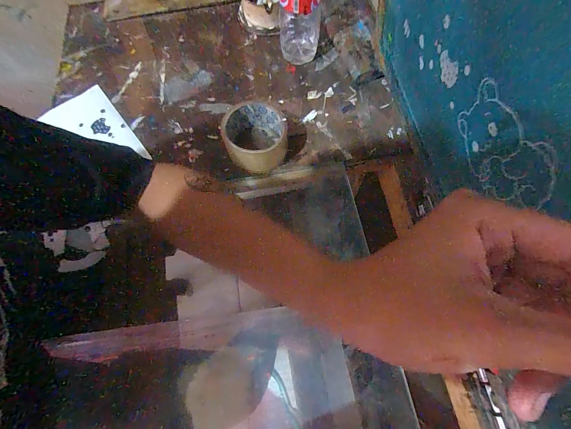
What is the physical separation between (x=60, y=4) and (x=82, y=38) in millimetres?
348

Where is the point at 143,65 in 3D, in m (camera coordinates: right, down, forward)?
(-0.238, -0.253, 0.488)

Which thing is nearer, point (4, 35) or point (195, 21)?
point (195, 21)

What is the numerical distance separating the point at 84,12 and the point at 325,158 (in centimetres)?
53.8

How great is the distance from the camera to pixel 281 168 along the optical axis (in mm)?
417

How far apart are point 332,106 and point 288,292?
0.983ft

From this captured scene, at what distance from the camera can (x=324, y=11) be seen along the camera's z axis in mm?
487

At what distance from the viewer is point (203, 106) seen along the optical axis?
453 millimetres

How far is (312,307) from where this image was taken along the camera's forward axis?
1.479ft

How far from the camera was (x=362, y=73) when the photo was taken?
44.9 cm

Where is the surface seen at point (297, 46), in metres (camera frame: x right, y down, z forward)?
(0.021, -0.281, 0.472)

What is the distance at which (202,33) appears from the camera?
51.2 centimetres

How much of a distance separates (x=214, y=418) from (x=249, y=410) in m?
0.050

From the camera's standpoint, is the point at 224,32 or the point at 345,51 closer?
the point at 345,51

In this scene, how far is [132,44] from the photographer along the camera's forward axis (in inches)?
20.37

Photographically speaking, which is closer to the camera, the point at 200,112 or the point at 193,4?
the point at 200,112

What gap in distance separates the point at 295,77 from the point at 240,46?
0.122 m

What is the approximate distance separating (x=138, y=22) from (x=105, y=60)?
0.100m

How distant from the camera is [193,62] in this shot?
48.7 cm

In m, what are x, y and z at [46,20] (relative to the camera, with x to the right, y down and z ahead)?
(-0.616, -0.505, 0.757)

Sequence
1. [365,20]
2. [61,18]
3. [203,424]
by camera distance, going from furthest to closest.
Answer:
[61,18] > [365,20] > [203,424]

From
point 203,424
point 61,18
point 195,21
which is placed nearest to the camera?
point 203,424

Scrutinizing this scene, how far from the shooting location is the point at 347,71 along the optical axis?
452 mm
